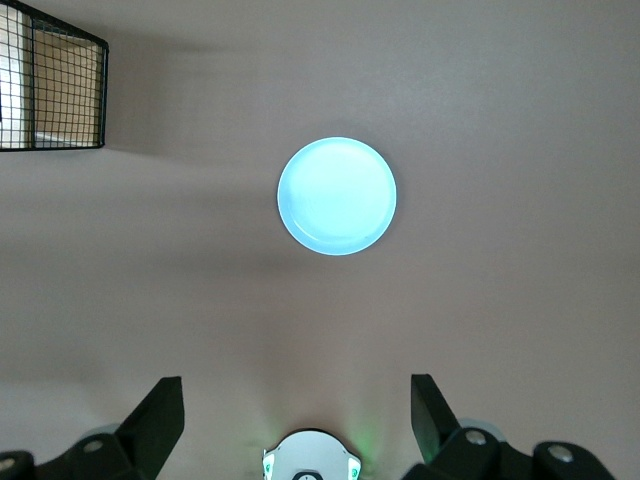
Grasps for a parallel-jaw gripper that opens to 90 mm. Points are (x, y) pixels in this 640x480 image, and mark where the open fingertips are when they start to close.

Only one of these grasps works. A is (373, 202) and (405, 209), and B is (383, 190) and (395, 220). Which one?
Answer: A

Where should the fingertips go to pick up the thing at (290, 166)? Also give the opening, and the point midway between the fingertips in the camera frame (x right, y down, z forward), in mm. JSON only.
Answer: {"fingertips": [[272, 191], [294, 193]], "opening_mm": 35, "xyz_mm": [-62, -78, 613]}

